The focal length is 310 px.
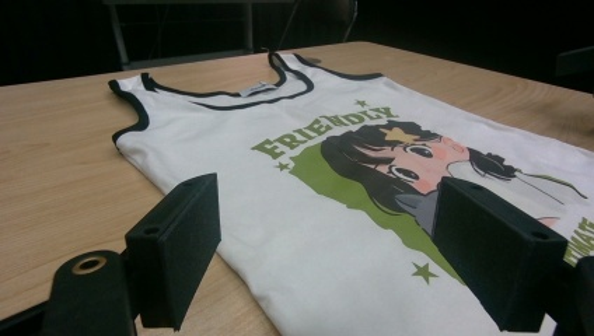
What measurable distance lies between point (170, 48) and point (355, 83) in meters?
1.745

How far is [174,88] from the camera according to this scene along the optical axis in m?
0.389

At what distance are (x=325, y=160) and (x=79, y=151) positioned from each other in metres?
0.202

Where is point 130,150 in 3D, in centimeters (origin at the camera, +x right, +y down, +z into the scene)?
(-13.5, -1.5, 24.6)

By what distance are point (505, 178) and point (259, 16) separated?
1.845m

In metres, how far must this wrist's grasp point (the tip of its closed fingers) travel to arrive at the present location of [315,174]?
0.116

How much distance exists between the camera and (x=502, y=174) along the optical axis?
24.3 cm

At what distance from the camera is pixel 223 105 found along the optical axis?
0.345 metres

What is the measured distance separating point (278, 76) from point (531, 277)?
427 mm

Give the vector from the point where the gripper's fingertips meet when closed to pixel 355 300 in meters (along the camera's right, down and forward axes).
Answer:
(0.018, 0.054, 0.028)

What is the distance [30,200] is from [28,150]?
0.079 m

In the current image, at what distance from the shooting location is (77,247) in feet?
0.541

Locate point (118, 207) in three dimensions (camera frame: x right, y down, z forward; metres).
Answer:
(-0.114, 0.025, 0.193)

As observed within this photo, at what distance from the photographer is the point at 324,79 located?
426 mm

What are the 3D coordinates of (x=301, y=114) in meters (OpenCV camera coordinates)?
(0.005, -0.057, 0.321)

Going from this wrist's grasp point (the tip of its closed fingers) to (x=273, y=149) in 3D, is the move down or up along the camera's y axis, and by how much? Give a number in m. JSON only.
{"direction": "up", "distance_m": 0.024}

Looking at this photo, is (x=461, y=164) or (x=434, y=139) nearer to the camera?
(x=461, y=164)

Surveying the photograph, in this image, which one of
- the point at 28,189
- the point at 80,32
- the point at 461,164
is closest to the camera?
the point at 28,189

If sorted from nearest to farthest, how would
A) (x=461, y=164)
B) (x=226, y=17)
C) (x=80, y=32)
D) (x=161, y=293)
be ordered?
(x=161, y=293)
(x=461, y=164)
(x=80, y=32)
(x=226, y=17)

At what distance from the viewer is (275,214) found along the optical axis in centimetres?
18.9

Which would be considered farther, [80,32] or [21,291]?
[80,32]

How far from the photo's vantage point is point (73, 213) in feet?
0.613

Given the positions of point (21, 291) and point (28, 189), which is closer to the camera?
point (21, 291)

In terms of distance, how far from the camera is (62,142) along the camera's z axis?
0.858 ft

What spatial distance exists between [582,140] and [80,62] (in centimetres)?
211.6

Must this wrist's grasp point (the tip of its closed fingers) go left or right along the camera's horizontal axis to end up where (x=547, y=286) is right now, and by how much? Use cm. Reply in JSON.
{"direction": "right", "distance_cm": 4.4}

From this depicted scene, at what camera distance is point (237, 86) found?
0.407 meters
